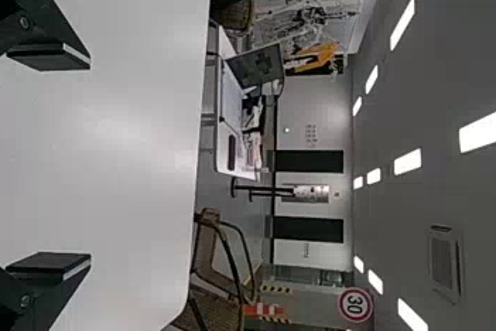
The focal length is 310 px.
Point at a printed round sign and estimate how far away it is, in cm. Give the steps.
Pixel: (355, 304)
Edge pixels: (339, 305), (372, 305)
Apparent size = 372 − 339 = 33 px
Real size ≈ 44.2 cm
Distance = focal length × real size / apparent size = 310 × 44.2 / 33 = 415.2 cm
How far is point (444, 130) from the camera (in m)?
3.740
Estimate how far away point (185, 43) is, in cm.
59.3
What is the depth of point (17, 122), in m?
0.258
